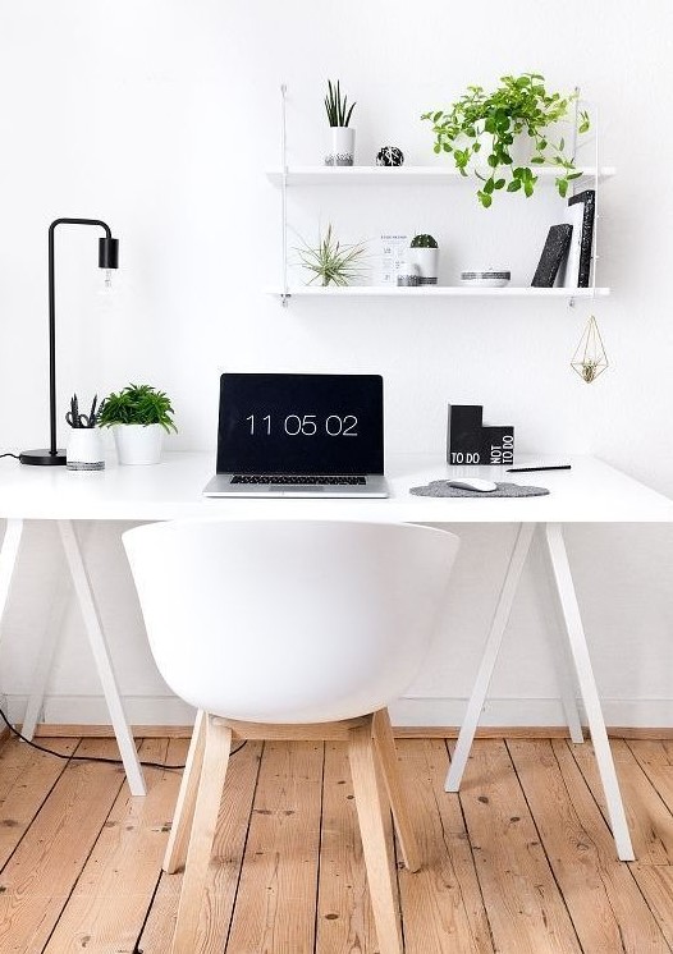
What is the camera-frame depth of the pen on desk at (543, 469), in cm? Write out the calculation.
Edges: (507, 470), (571, 467)
True size across the line of sight ≈ 15.6 cm
Apparent size = √((571 - 507)² + (470 - 467)²) = 64 px
Focal length ≈ 1120 px
Distance = focal length · true size / apparent size = 1120 · 15.6 / 64 = 273.0 cm
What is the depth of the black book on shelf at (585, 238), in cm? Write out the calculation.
Edges: (581, 190), (581, 288)
True size across the line of sight ≈ 23.2 cm
Apparent size = 288 - 190 = 98 px
Distance = focal length · true size / apparent size = 1120 · 23.2 / 98 = 265.1 cm
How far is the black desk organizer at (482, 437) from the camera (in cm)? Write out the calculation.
Edges: (447, 435), (514, 435)
True size across the line of sight ≈ 16.6 cm
Apparent size = 514 - 447 = 67 px
Distance = focal length · true size / apparent size = 1120 · 16.6 / 67 = 277.5 cm
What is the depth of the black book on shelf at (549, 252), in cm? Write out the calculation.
Edges: (565, 223), (542, 288)
True size across the line of sight ≈ 16.7 cm
Apparent size = √((565 - 542)² + (288 - 223)²) = 69 px
Distance = focal length · true size / apparent size = 1120 · 16.7 / 69 = 271.1 cm
